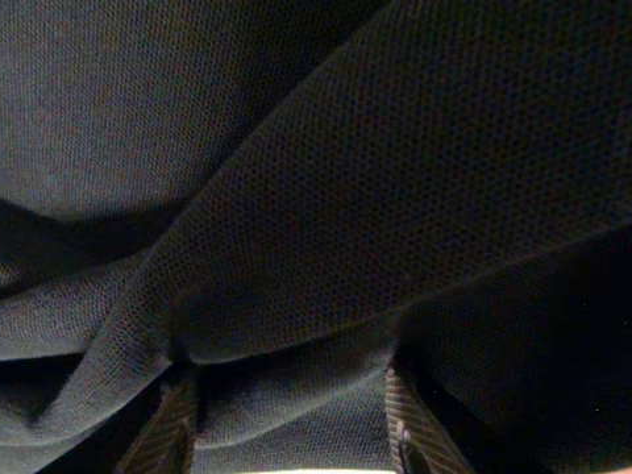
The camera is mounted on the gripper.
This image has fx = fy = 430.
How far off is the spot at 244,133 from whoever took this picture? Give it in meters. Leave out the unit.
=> 0.078
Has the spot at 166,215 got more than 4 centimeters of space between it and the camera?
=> Yes
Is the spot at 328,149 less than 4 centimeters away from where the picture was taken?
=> No
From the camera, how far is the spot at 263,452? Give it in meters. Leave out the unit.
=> 0.103
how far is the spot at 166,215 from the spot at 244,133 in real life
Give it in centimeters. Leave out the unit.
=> 2.5
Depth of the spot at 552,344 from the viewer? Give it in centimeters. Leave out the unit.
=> 8.1
